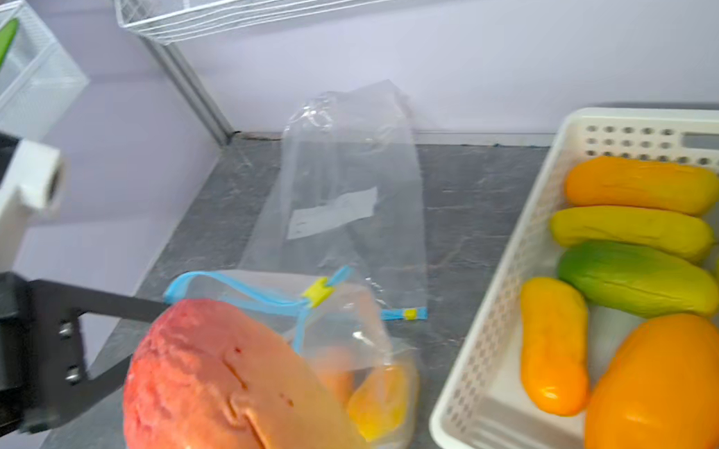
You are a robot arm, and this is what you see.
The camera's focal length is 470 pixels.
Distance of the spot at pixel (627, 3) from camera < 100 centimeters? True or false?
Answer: True
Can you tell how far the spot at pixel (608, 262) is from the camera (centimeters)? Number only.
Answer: 44.2
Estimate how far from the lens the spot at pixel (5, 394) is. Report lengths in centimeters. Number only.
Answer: 17.2
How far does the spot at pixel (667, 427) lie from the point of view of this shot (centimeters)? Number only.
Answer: 34.2
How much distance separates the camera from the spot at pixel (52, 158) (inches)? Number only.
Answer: 8.4
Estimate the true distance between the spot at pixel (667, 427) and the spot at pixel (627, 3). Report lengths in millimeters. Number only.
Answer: 340
